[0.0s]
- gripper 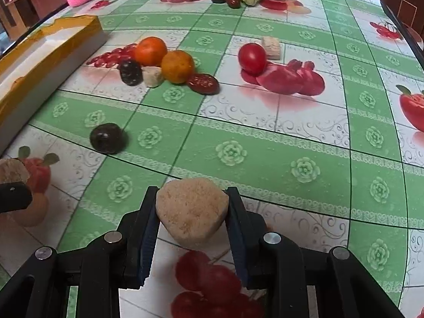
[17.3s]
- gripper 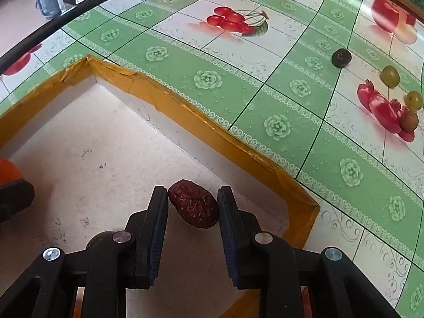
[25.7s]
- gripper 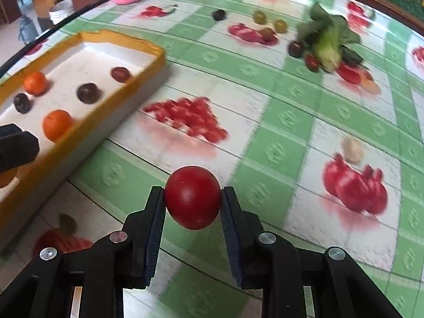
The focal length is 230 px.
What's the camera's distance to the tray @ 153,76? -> roughly 248 mm
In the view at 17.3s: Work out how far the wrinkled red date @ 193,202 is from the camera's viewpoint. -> roughly 114 mm
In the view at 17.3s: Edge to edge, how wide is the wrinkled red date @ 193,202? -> roughly 20 mm
